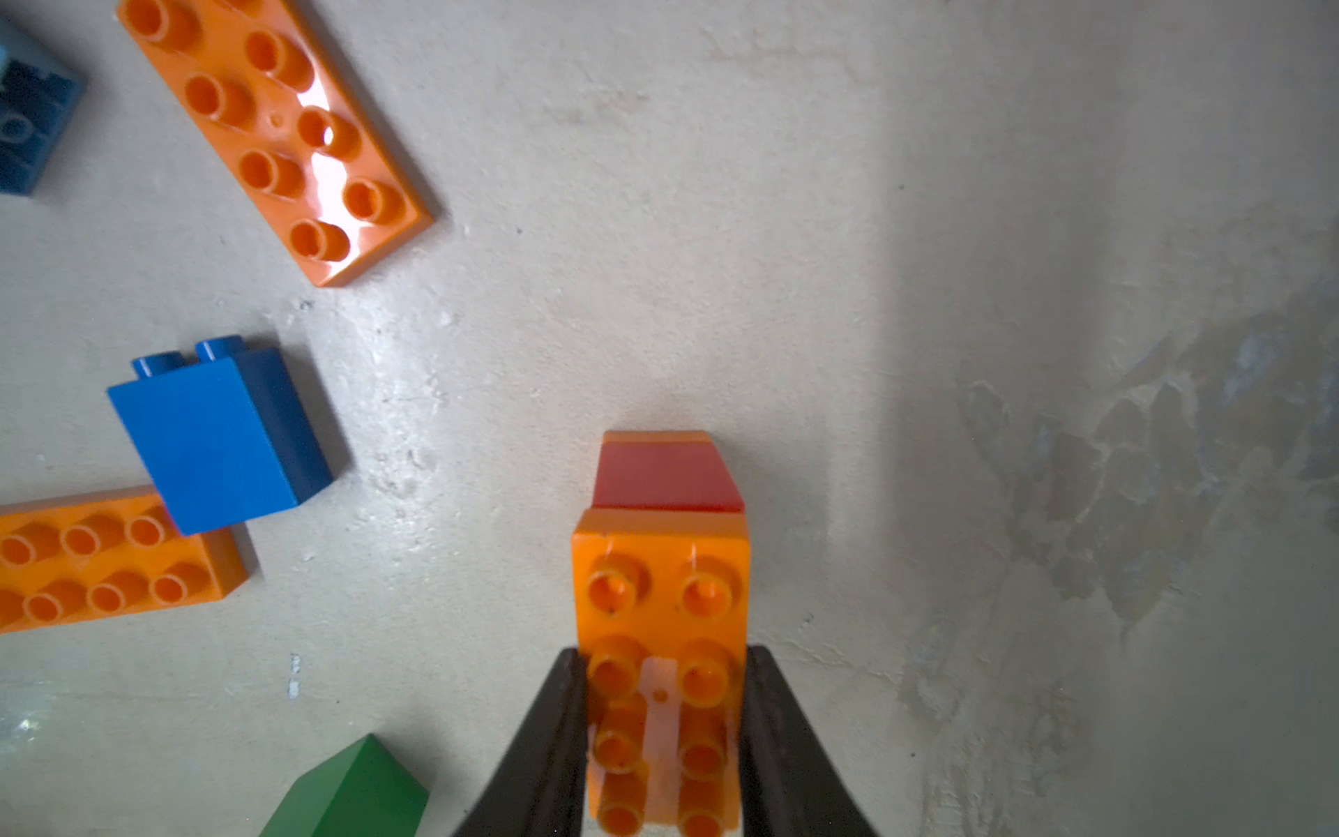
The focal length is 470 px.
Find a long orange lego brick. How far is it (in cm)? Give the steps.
Pixel: (234, 54)
Edge pixels: (218, 154), (332, 71)
Span in the image = √((332 - 218)² + (154 - 71)²) = 141 px
Physical span ≈ 3.2 cm
Distance = focal length × physical span / span in the image = 470 × 3.2 / 141 = 10.7 cm
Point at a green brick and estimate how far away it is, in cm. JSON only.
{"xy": [356, 797], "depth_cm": 14.4}
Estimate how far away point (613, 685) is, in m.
0.087
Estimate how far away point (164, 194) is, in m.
0.118
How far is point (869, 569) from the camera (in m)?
0.161
